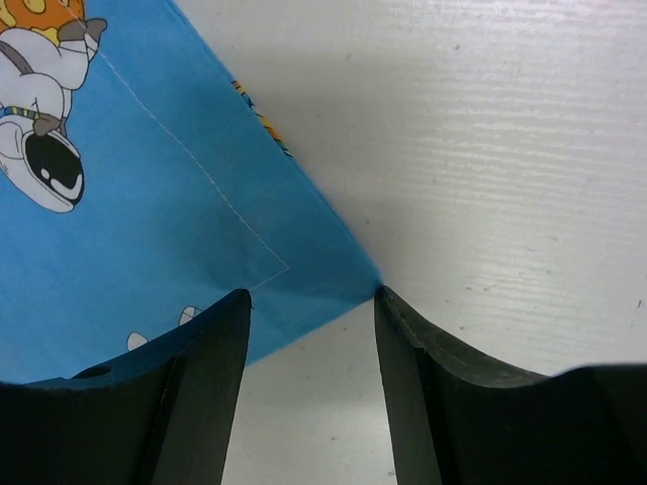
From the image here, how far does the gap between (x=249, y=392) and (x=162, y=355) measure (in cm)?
10.0

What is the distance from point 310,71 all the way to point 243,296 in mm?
77

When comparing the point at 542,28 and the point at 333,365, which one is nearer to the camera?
the point at 542,28

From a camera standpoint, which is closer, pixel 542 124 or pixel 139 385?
pixel 139 385

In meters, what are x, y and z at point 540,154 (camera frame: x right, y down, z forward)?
(0.067, -0.028, 0.123)

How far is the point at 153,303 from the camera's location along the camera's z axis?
16.1 centimetres

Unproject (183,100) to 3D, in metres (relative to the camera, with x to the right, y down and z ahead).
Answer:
(-0.045, -0.046, 0.127)

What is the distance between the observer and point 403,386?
0.10 m

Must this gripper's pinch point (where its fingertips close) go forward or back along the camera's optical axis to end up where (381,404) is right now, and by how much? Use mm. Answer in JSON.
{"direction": "forward", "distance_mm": 22}

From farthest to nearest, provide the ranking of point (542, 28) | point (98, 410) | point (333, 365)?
1. point (333, 365)
2. point (542, 28)
3. point (98, 410)

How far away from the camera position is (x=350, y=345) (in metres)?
0.16

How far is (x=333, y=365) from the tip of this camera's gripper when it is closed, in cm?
3.5

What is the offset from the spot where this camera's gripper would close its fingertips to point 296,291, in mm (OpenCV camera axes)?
(-6, -2, 4)

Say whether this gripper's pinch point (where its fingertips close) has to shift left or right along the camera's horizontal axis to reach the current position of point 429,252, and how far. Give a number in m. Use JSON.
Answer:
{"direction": "right", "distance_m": 0.042}

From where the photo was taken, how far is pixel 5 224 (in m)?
0.15

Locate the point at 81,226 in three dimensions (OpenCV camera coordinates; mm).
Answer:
(-92, -7, 149)

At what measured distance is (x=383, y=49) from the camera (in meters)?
0.12

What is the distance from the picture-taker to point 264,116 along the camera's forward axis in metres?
0.13

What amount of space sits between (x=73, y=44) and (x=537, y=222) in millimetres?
159

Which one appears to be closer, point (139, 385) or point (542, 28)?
point (139, 385)

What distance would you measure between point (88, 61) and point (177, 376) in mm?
106

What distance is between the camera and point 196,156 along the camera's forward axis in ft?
0.44

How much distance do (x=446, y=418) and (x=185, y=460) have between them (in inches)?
2.21

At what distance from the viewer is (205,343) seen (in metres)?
0.10

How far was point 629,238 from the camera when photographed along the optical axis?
0.13 m

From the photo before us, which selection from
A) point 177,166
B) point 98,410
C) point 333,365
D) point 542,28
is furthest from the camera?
point 333,365
